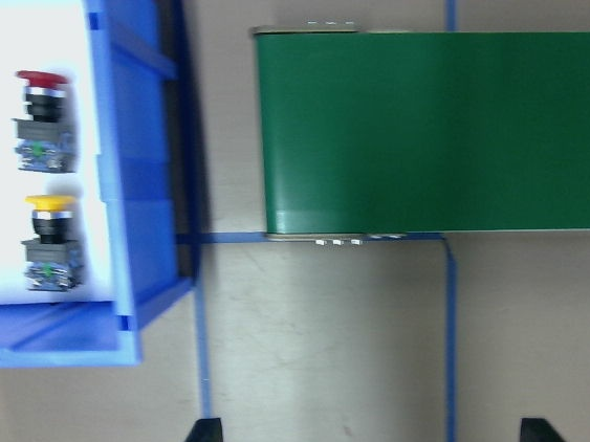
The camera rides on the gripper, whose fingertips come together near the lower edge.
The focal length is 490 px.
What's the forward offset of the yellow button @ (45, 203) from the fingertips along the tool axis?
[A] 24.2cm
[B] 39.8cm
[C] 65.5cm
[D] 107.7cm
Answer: [A] 24.2cm
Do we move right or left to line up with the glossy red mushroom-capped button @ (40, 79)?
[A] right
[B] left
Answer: [B] left
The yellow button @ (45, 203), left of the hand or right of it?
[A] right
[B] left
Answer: [B] left
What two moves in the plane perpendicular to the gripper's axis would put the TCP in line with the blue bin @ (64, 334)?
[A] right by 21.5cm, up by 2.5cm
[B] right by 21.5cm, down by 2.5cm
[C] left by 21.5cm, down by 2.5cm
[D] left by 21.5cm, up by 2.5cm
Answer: [C] left by 21.5cm, down by 2.5cm
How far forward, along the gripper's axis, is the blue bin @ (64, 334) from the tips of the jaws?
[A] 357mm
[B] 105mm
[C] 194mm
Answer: [C] 194mm
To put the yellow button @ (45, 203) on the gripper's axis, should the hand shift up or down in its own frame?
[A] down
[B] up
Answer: [B] up
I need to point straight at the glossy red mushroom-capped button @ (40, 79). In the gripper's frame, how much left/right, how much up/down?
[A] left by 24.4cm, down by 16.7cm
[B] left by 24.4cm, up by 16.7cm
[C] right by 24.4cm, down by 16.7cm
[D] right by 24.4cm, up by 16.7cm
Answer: [B] left by 24.4cm, up by 16.7cm
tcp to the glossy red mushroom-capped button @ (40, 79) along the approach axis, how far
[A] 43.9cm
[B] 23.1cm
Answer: [B] 23.1cm
